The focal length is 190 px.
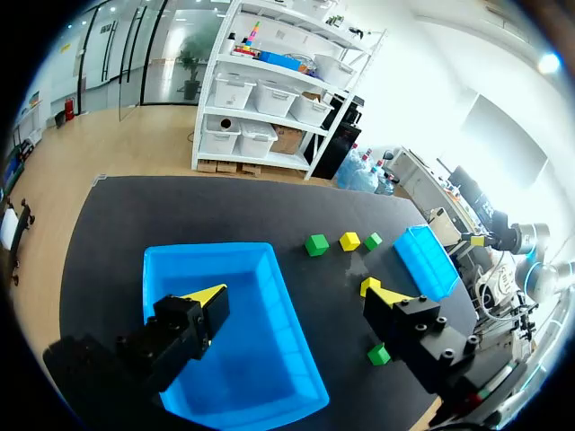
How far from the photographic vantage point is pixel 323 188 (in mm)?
543

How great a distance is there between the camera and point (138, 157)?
1.223m

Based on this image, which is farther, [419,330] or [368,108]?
[368,108]

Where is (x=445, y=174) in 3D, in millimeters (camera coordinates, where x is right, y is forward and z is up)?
(2535, 2419, 761)

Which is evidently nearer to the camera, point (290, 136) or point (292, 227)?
point (292, 227)

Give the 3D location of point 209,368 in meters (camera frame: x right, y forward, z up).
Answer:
(-0.111, 0.167, -0.192)

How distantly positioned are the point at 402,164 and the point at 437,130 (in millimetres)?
1065

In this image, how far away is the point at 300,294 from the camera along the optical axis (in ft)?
0.976

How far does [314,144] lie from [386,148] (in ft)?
5.398

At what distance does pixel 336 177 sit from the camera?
2.088 metres

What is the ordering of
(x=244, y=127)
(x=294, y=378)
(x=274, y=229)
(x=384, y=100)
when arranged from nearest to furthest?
(x=294, y=378), (x=274, y=229), (x=244, y=127), (x=384, y=100)

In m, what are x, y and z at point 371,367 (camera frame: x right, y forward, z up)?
(0.133, 0.238, -0.262)

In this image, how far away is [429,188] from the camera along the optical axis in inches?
104.25

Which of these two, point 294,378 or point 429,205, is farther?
point 429,205

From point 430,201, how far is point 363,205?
293.5 centimetres

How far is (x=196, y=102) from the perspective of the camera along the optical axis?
7.426ft

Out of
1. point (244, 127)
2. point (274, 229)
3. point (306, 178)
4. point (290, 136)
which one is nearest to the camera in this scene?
point (274, 229)

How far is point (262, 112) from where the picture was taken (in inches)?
49.83

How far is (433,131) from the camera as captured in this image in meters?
2.564

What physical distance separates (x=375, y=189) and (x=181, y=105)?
3.002 m

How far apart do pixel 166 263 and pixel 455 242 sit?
2.282 meters

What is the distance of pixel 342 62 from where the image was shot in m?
1.058

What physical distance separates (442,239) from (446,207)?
4.171 ft
